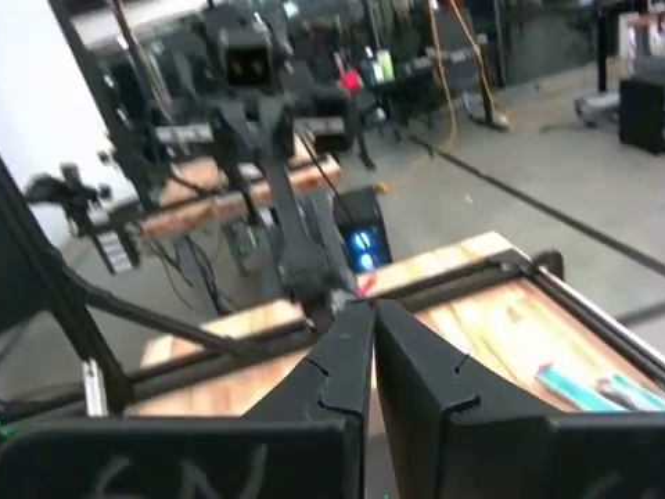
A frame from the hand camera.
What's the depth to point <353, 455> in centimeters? 4 centimeters
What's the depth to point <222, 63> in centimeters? 41 centimeters
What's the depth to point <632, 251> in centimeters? 221 centimeters
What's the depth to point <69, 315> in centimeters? 67 centimeters
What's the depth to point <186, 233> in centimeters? 172 centimeters
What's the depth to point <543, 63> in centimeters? 488 centimeters
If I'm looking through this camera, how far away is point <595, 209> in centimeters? 267 centimeters
